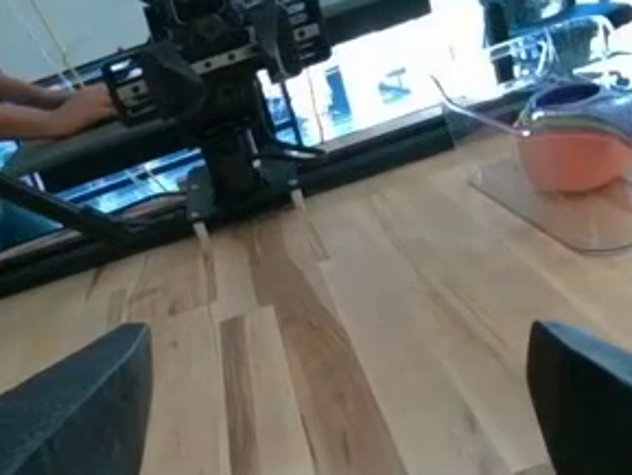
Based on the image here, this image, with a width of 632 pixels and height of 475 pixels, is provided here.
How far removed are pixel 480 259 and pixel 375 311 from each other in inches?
3.60

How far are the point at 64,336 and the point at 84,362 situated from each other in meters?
0.562

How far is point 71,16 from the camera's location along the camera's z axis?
3283mm

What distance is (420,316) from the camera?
0.479 meters

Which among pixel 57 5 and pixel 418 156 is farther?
pixel 57 5

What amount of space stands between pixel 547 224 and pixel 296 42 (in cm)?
24.2

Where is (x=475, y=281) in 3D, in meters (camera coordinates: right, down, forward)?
(0.110, 0.030, 0.501)

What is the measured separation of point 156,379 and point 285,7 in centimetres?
30.3

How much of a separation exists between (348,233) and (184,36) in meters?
0.222

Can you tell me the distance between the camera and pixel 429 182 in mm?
700

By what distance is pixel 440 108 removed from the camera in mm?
835

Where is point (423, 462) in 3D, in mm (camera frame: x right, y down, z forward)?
(52, 111, 353)

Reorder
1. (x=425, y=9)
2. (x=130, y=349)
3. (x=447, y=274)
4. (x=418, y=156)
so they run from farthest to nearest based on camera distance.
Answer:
(x=425, y=9) → (x=418, y=156) → (x=447, y=274) → (x=130, y=349)

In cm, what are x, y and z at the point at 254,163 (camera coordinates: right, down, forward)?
(-6.9, -8.3, 79.0)

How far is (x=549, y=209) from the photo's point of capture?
1.874 ft

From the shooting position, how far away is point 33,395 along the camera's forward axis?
0.078 metres

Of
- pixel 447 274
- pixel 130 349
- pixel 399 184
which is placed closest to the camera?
pixel 130 349

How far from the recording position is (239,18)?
571 millimetres

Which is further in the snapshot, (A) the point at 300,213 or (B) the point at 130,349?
(A) the point at 300,213

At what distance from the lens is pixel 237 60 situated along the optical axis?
57.3 cm

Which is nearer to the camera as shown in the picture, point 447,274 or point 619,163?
point 447,274

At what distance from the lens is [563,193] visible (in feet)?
1.933

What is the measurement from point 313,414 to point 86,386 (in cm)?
34.4
